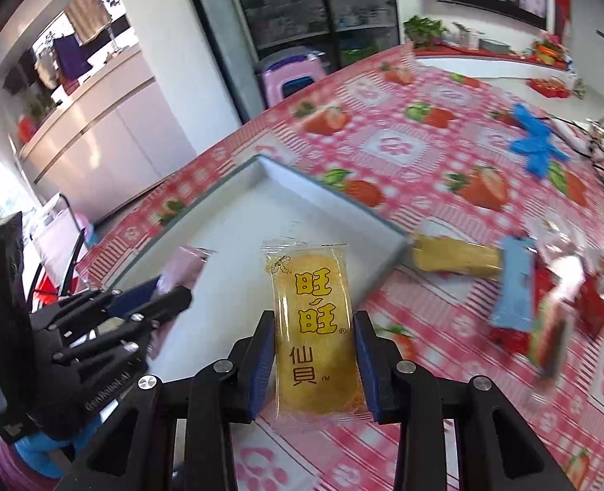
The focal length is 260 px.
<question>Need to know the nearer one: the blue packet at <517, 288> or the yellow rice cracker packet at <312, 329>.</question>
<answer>The yellow rice cracker packet</answer>
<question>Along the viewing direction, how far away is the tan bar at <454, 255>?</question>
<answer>8 in</answer>
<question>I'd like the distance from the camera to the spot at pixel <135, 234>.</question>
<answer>11 in</answer>
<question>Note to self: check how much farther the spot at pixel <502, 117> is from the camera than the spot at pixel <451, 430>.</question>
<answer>7 in</answer>
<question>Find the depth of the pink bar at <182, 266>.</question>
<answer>7 in</answer>
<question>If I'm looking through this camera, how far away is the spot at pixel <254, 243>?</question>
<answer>10 in</answer>
